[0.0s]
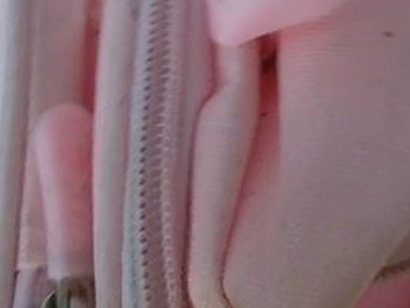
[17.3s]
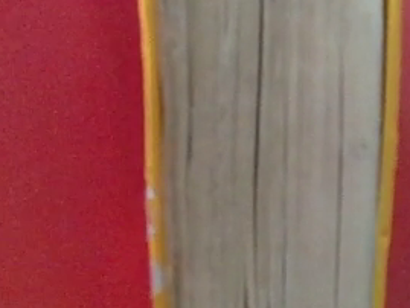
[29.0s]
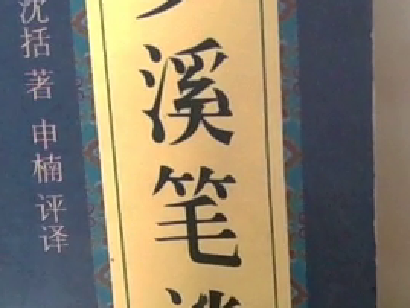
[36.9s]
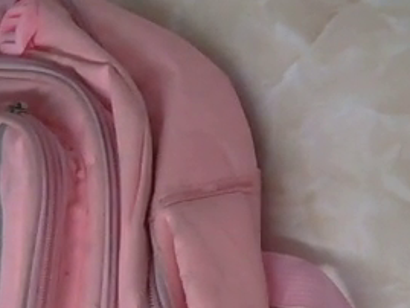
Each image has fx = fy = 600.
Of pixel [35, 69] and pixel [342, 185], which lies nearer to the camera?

Pixel [342, 185]

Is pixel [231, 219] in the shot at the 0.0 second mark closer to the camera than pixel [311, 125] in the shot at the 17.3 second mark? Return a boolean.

False

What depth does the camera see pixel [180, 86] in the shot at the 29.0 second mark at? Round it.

9 cm

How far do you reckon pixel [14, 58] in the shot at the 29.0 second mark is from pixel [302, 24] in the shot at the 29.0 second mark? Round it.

5 cm

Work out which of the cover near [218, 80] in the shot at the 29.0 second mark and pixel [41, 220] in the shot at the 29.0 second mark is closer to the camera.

The cover near [218, 80] in the shot at the 29.0 second mark

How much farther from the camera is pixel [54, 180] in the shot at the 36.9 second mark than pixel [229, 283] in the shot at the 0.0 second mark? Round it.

20 cm

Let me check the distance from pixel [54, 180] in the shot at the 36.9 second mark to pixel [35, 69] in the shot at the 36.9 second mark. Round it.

6 cm

